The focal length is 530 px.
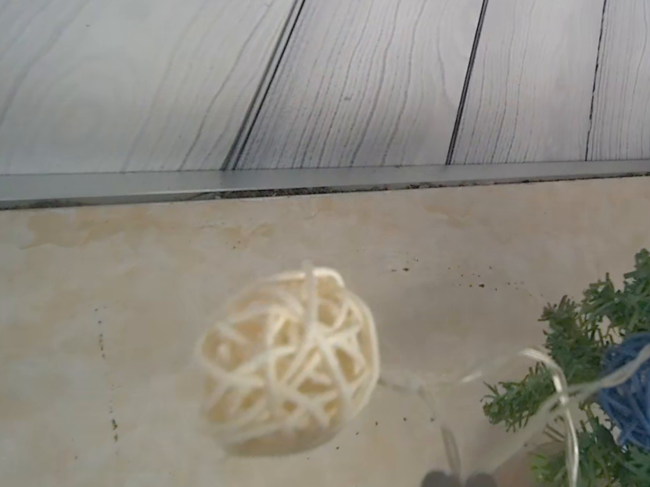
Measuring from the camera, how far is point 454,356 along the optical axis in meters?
0.448

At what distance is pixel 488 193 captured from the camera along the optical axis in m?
0.558

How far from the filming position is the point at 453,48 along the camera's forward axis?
1.421 ft

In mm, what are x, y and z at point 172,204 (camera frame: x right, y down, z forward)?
(-113, -30, 446)

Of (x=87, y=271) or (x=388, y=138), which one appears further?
(x=388, y=138)

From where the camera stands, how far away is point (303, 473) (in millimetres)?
379

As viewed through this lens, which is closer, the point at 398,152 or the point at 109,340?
the point at 109,340

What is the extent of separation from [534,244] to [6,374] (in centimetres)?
44.7

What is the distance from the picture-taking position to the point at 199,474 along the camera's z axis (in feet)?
1.195

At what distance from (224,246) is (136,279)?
6.4 centimetres

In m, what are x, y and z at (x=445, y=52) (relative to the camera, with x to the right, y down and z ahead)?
(0.106, -0.155, 0.435)

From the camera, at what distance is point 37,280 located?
39.5 cm

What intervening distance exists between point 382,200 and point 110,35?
0.258m

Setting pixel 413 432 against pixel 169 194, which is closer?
pixel 413 432

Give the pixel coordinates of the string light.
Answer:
(289, 395)

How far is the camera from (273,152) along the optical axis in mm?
471

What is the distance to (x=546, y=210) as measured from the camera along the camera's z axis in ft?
1.874

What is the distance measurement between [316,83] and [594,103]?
0.345 meters
